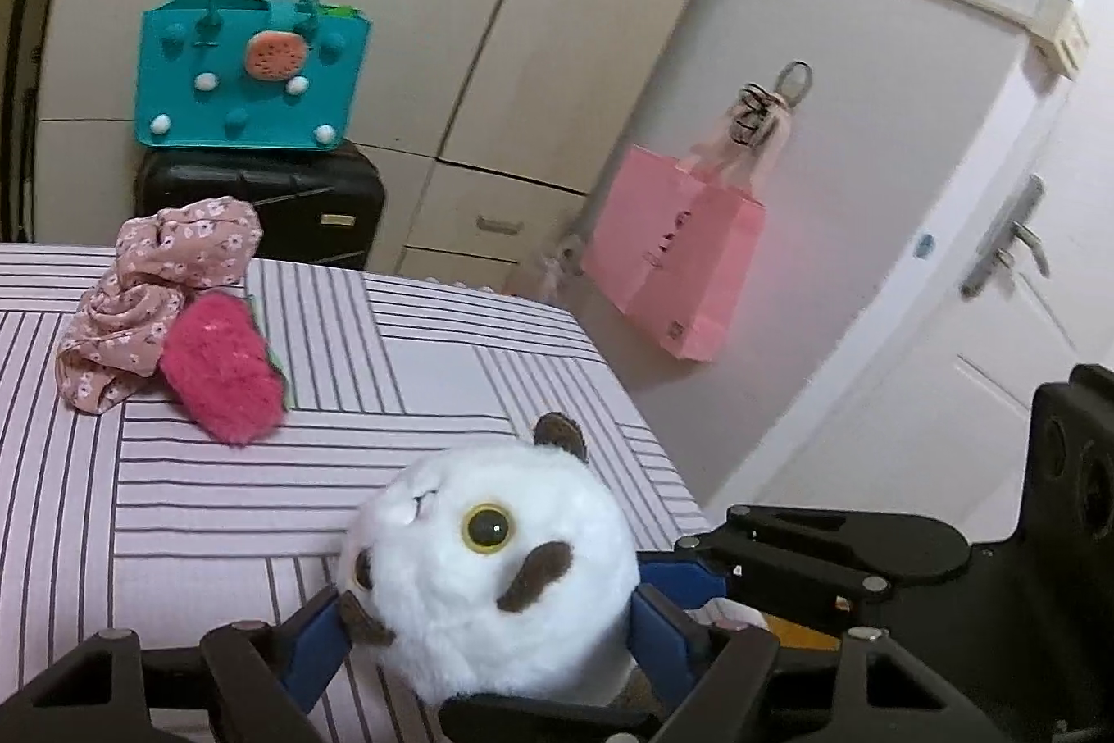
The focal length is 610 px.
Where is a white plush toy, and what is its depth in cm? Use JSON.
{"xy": [491, 566], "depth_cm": 12.6}
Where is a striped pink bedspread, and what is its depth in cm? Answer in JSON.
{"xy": [446, 357], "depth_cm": 32.5}
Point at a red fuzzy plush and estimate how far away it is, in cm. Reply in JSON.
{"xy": [225, 377], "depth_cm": 20.4}
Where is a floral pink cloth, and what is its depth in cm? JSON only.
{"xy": [151, 299], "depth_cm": 19.2}
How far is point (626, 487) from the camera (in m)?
0.307
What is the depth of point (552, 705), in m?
0.121
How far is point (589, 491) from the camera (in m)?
0.137
